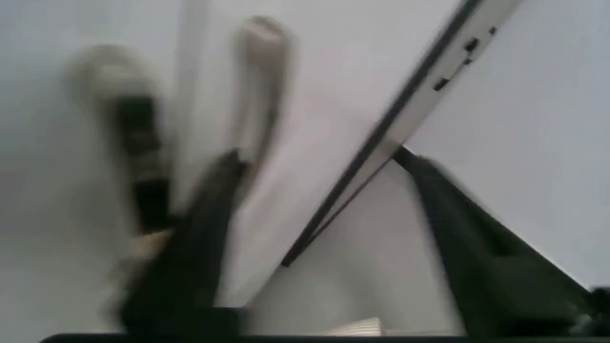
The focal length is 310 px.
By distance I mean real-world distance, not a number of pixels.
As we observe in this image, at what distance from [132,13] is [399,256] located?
3.358 feet

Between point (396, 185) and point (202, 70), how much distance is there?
1164 millimetres

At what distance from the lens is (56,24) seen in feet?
0.26

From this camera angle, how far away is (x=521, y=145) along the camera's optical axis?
934 mm

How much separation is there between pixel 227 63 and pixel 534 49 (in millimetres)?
993

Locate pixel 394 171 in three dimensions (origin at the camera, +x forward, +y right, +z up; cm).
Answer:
(127.6, 37.3, 2.0)

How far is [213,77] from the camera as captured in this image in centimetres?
14.5

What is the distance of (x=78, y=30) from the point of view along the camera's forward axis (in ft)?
0.28

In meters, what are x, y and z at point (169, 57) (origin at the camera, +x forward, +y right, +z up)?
(0.117, -0.051, 0.045)

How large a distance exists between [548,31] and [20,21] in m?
1.07

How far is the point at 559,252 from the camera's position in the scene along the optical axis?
3.237 feet

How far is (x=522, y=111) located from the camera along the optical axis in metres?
0.90

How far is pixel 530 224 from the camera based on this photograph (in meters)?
1.00

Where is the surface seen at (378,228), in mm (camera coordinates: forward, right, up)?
(1043, 254, -177)

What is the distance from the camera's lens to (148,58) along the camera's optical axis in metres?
0.11

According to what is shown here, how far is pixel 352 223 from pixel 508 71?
2.106 feet

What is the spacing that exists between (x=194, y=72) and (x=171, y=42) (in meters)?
0.02

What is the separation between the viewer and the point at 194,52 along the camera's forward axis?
12.6 centimetres
